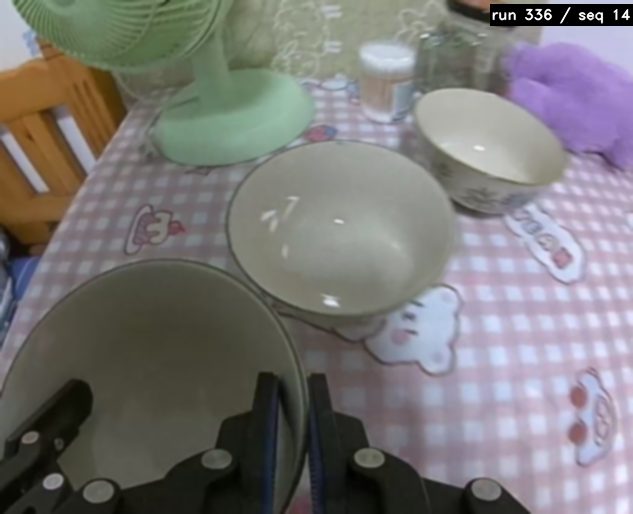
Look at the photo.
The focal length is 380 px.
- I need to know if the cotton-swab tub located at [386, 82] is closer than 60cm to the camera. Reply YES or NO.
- YES
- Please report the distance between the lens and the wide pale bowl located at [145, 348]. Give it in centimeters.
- The wide pale bowl located at [145, 348] sits 14.3cm from the camera.
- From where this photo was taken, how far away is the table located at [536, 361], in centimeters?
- From the viewpoint of this photo, the table located at [536, 361] is 21.9cm away.
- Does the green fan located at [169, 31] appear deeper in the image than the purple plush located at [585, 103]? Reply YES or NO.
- NO
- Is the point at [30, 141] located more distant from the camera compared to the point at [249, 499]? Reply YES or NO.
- YES
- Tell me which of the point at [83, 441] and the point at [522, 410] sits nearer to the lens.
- Checking the point at [83, 441] against the point at [522, 410], the one with less depth is the point at [83, 441].
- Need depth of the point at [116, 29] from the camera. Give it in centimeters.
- Along the camera's viewing axis, the point at [116, 29] is 19.2cm out.
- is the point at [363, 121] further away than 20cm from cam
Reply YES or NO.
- YES
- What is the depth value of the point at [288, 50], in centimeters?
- Seen from the camera, the point at [288, 50] lies at a depth of 41.1cm.
